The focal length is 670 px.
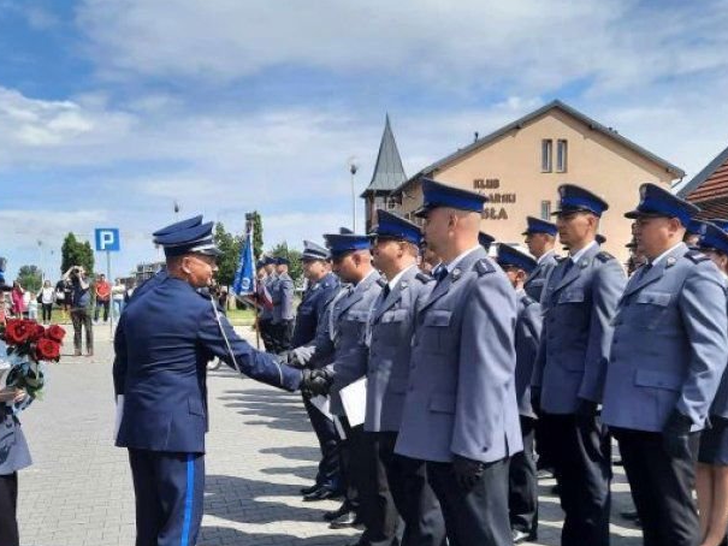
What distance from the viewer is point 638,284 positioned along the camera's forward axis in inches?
144

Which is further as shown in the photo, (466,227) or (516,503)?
(516,503)

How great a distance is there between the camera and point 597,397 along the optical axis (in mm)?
3978

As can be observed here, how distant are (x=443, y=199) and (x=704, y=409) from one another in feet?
5.50

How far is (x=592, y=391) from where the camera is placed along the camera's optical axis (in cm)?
401

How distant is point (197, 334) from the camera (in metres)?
3.55

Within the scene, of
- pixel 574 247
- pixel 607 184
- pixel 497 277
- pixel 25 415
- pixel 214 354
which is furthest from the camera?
pixel 607 184

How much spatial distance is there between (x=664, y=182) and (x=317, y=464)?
1466 inches

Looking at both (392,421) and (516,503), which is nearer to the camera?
(392,421)

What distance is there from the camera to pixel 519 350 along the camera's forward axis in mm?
4875

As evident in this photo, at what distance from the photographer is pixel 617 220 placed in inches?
1469

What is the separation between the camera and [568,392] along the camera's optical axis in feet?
13.9

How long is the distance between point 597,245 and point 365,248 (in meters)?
1.73

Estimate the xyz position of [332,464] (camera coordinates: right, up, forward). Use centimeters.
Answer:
(-28, -176, 614)

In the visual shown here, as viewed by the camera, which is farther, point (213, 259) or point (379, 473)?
point (379, 473)

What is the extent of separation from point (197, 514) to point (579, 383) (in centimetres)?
243

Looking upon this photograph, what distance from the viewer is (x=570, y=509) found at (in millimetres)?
4243

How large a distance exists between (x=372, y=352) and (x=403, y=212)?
144 ft

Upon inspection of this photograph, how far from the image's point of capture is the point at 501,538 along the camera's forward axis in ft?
9.31

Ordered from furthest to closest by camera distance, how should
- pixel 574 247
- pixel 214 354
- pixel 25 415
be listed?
pixel 25 415 > pixel 574 247 > pixel 214 354

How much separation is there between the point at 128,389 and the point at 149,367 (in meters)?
0.21

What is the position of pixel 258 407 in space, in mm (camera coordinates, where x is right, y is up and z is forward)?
(-1702, -2173, 10890)

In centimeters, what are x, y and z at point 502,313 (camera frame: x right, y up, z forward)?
(61, -18, 292)
